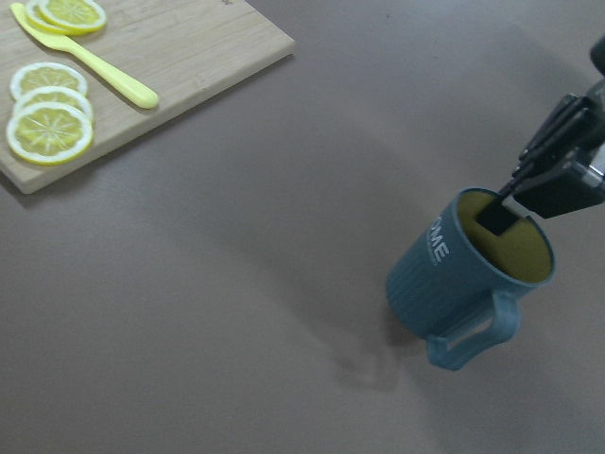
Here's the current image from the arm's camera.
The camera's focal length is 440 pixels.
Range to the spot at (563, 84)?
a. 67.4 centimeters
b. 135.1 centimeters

a.

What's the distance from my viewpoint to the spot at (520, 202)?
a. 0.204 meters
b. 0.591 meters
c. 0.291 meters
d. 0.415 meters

c.

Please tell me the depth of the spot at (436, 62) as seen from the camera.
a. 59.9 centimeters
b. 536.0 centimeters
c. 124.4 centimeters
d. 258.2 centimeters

a.

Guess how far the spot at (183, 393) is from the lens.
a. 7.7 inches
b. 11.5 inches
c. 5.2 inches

b.

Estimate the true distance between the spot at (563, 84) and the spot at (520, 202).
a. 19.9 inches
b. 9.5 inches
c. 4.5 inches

a.

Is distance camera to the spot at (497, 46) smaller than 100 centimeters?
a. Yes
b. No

a.

